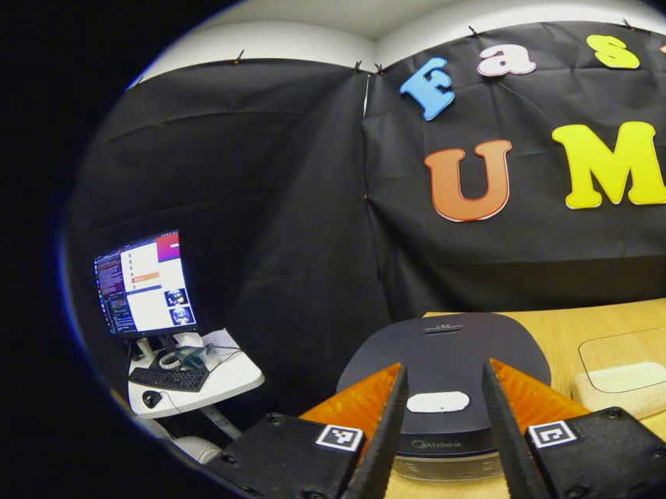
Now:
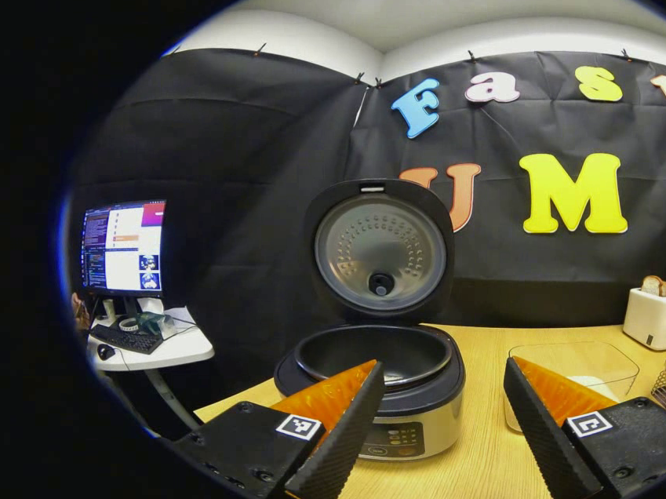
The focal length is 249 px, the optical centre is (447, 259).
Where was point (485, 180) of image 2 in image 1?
[518, 157]
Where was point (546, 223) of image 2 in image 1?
[589, 197]
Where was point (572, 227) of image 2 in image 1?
[616, 199]
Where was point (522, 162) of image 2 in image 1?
[554, 135]
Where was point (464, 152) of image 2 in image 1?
[489, 129]
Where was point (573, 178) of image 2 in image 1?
[611, 148]
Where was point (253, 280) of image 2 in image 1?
[289, 290]
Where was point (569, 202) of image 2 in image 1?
[610, 173]
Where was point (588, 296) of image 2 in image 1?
[639, 271]
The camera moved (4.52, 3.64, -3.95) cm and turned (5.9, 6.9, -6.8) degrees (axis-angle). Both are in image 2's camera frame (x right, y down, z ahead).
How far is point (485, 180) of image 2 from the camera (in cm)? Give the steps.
Match in image 1: (518, 157)
Lens distortion: too large to triangulate
Depth ≈ 79.3 cm
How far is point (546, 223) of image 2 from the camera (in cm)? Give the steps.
Match in image 1: (589, 197)
Lens distortion: too large to triangulate
Depth ≈ 70.3 cm
